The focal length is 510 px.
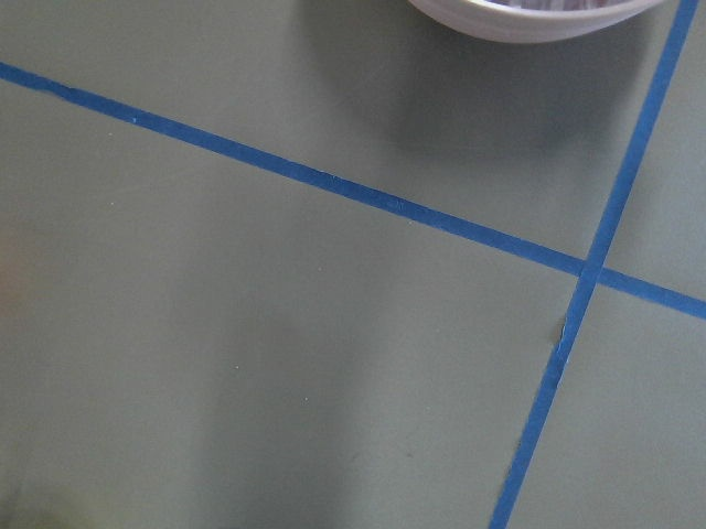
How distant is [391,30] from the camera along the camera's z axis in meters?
0.304

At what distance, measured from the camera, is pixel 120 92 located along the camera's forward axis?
1.030 ft

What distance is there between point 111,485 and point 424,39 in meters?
0.334

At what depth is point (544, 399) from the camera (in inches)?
11.93

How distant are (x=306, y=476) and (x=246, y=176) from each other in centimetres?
18.7

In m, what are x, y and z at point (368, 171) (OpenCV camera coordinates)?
(0.009, -0.055, 0.306)

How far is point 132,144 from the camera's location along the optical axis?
1.030 feet

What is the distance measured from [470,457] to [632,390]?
103 mm

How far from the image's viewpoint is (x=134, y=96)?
12.34 inches

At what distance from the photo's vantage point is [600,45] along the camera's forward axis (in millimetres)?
298

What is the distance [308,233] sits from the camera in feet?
1.013

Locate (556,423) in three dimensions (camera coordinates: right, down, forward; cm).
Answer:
(12.0, 9.6, 30.3)

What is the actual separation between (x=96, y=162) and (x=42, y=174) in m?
0.036

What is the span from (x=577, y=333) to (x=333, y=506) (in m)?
0.180

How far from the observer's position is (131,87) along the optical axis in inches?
12.34

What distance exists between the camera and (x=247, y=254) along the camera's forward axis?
31.1 centimetres

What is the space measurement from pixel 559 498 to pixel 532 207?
17.4 centimetres

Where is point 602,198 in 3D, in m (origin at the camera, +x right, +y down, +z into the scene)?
(0.146, -0.038, 0.299)
